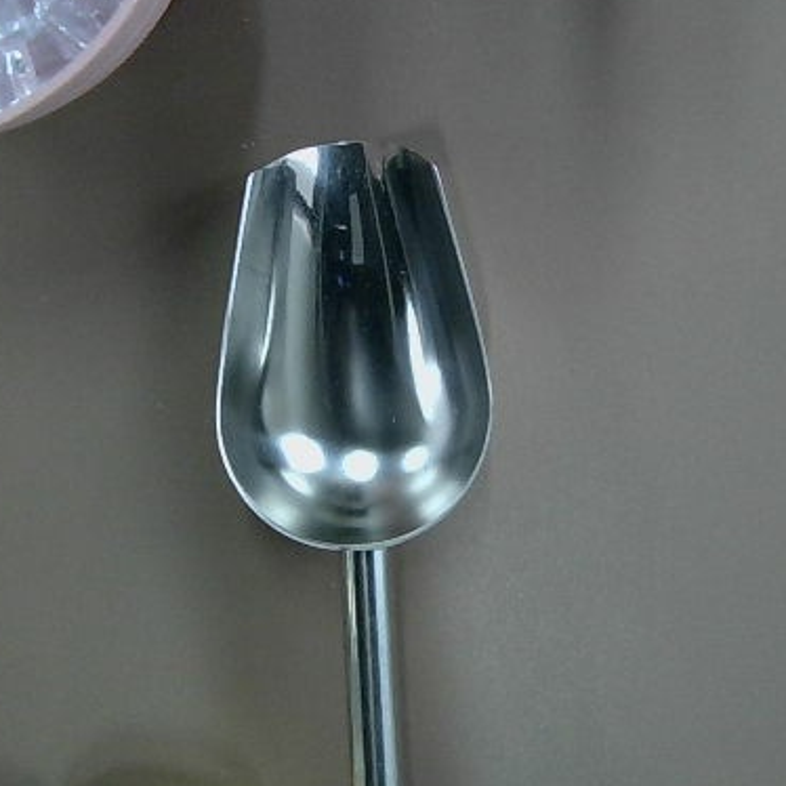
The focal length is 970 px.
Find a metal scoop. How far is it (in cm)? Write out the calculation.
Location: (352, 404)
Opposite edges: (353, 143), (353, 730)
Apparent size = 730 - 143 = 587 px
True size ≈ 20.9 cm
Depth = focal length · true size / apparent size = 970 · 20.9 / 587 = 34.5 cm
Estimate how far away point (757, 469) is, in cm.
37.6
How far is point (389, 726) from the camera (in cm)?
33.7
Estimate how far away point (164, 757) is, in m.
0.40
